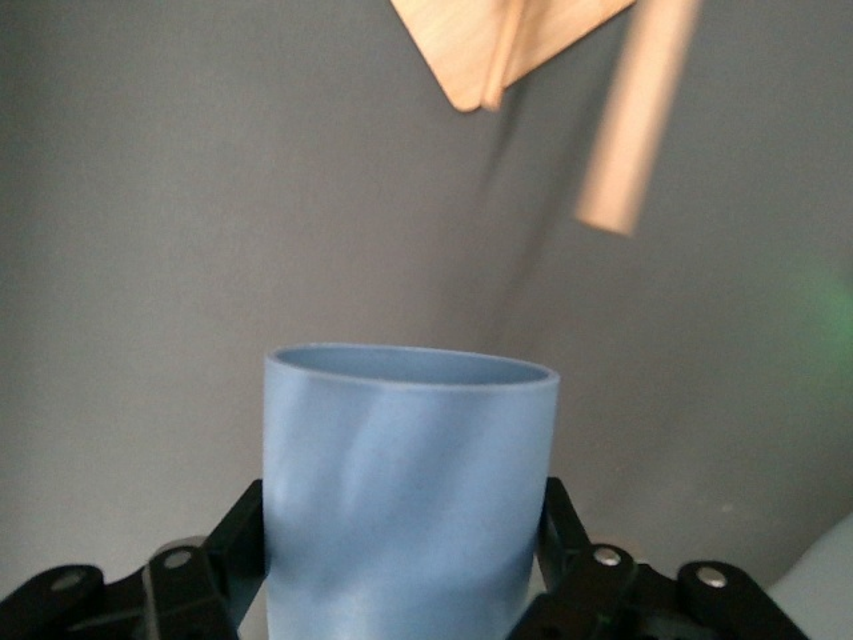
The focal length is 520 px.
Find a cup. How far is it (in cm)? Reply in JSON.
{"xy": [407, 454], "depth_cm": 10.7}
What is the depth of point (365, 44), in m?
0.380
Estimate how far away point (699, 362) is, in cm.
54.4
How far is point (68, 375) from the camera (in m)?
0.523
